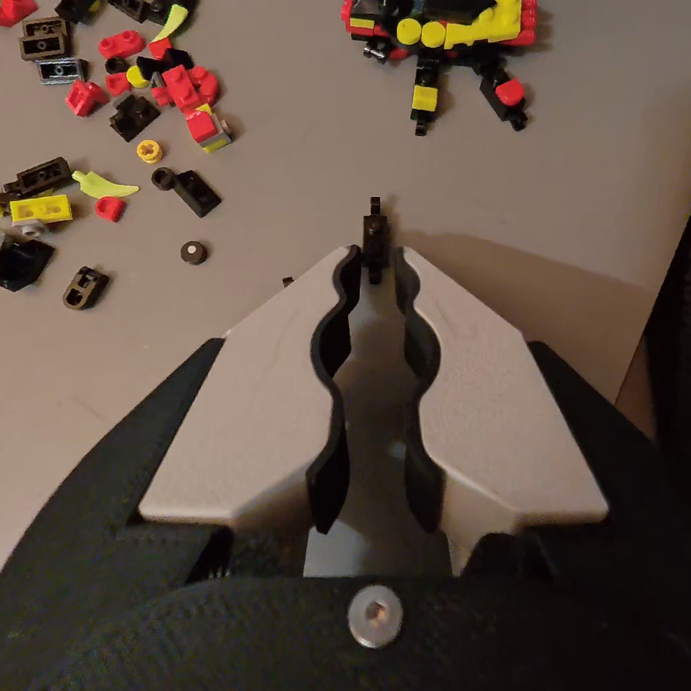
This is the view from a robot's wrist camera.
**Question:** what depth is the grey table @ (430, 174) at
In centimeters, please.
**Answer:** Roughly 15.7 cm from the viewpoint.

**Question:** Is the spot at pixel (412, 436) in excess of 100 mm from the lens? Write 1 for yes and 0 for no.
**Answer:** 0

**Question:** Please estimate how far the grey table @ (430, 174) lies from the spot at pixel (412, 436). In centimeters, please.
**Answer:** I get 11.1 cm.

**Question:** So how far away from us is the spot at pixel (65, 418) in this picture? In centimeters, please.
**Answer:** It's 16.0 cm away.

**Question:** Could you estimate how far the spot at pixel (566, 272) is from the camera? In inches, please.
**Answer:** 5.9 in.

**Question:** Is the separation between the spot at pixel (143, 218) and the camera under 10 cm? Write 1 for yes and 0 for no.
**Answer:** 0

